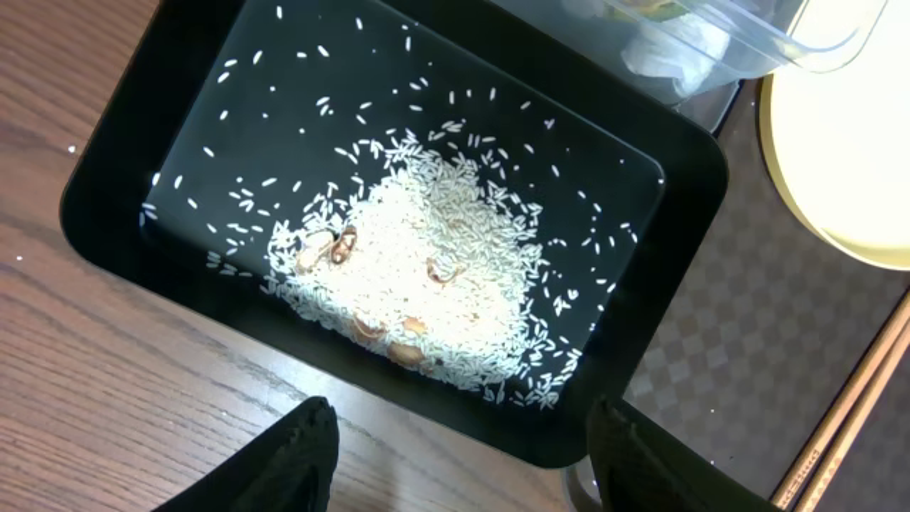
Input: Sideways move to line up with the shallow black tray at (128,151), please. Answer in cm.
Output: left 15.6
Input: Robot self-check: advance 30 centimetres in gripper direction; still short of the shallow black tray?
Output: No.
Input: The shallow black tray relative to the end effector axis, up/down, as seen from the wrist camera? Answer in cm.
Output: up 2.2
